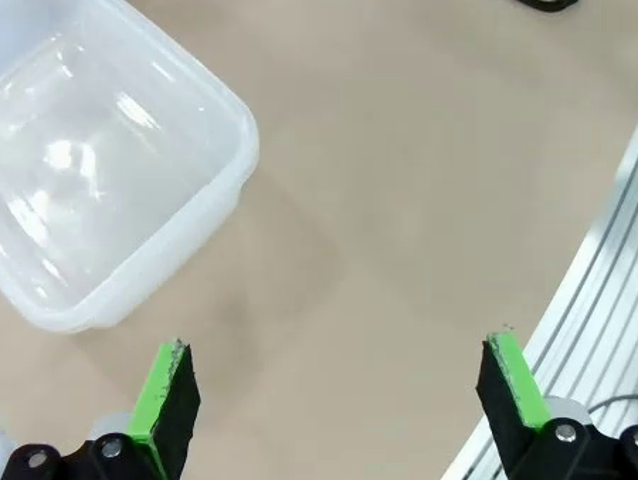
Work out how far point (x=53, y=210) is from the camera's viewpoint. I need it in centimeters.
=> Roughly 42.5 cm.
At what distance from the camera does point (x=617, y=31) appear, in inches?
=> Roughly 23.2 in.
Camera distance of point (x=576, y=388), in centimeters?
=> Roughly 57.0 cm.
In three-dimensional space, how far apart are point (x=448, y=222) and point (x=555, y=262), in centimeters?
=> Roughly 11.5 cm.
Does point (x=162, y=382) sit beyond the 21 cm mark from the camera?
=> Nope.
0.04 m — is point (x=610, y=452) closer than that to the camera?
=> Nope.
